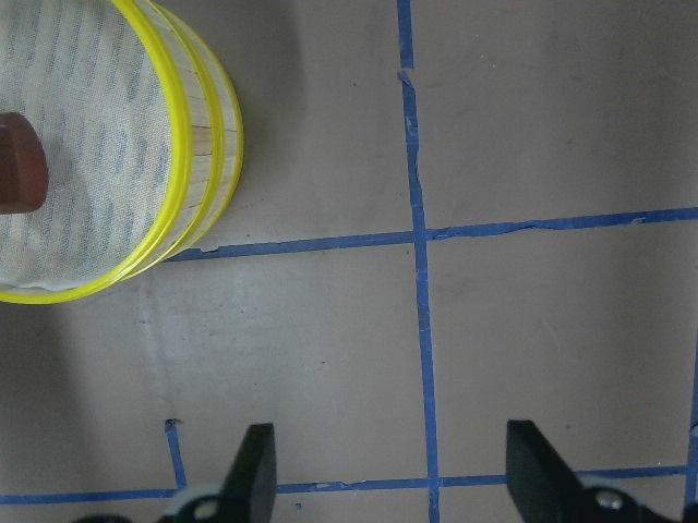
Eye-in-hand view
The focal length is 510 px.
[request] If you stretched a string from the point at (310, 412) straight to the point at (347, 454), how long would it be?
[reply] Approximately 5.5 centimeters
[request] Would the point at (278, 29) be farther from the viewpoint than the point at (23, 298)? Answer yes or no.
[reply] Yes
[request] the camera and the point at (428, 475) more than 27 centimeters apart? Answer yes or no.
[reply] Yes
